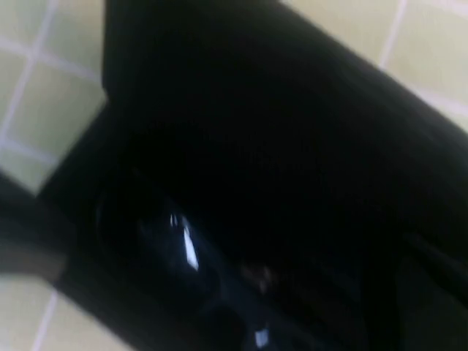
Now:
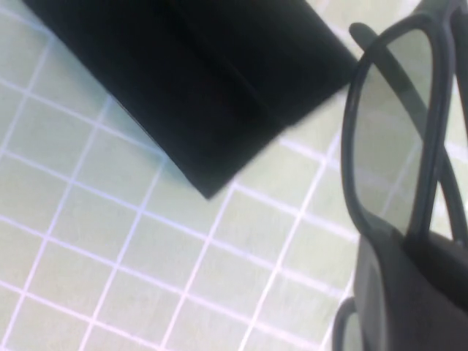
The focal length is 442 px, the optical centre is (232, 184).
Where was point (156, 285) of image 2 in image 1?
out of view
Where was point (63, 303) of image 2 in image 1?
out of view
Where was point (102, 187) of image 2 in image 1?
out of view
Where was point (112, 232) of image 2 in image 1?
out of view
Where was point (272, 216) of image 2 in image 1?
out of view
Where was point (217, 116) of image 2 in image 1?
out of view
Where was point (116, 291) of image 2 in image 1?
out of view
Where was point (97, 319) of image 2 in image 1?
out of view
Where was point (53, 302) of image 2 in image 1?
out of view
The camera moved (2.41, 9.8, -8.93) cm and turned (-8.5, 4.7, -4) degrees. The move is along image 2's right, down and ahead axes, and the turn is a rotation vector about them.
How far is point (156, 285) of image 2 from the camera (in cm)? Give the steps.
Match in image 1: out of view, so can't triangulate
Estimated depth ≈ 29.8 cm
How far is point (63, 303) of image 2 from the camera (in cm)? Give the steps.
Match in image 1: out of view, so can't triangulate
Estimated depth ≈ 29.6 cm
